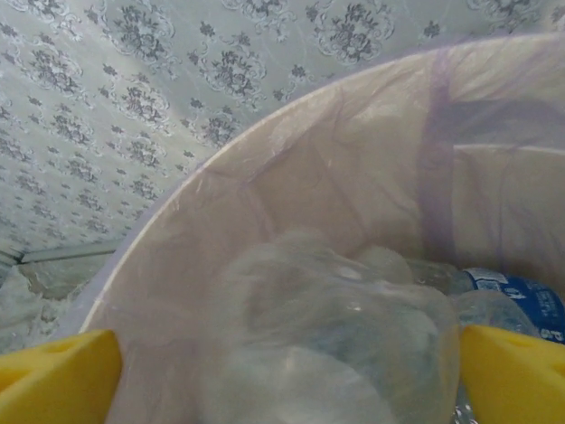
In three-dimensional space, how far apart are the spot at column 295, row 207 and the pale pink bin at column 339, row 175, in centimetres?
Around 3.0 cm
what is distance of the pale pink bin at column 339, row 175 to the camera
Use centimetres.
Around 19.0 cm
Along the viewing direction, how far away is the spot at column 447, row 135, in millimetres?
Around 166 mm
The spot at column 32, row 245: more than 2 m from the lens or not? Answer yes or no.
No
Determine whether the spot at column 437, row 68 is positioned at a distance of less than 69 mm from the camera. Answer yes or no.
No
